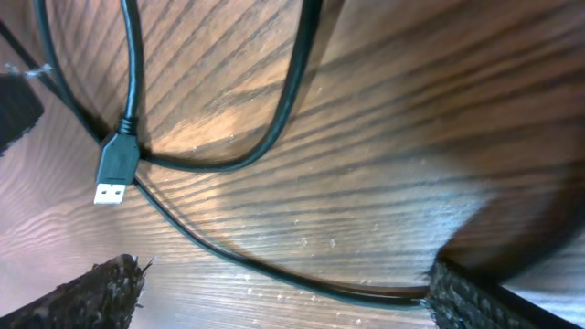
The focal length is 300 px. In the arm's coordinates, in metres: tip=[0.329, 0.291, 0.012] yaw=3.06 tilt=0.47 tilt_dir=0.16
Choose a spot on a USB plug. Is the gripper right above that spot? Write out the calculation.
USB plug: at (112, 179)
Going straight down, the gripper lands at: (318, 225)
Error right in the picture ≈ -0.100 m
Error up in the picture ≈ -0.001 m
Picture right, in the arm's axes = (cos(yaw), sin(yaw)) = (cos(3.06), sin(3.06)) = (-0.997, 0.082)
Picture up, in the arm's axes = (-sin(yaw), cos(yaw)) = (-0.082, -0.997)
Move = error right × picture right + error up × picture up = -0.100 × (-0.997, 0.082) + (-0.001) × (-0.082, -0.997) = (0.100, -0.007) m
Target = tip + move = (0.329, 0.291) + (0.100, -0.007) = (0.429, 0.284) m
Distance to move = √(0.100² + (-0.007)²) = 0.100 m
Lined up (within 0.02 m)? 0.100 ≥ 0.02, so no
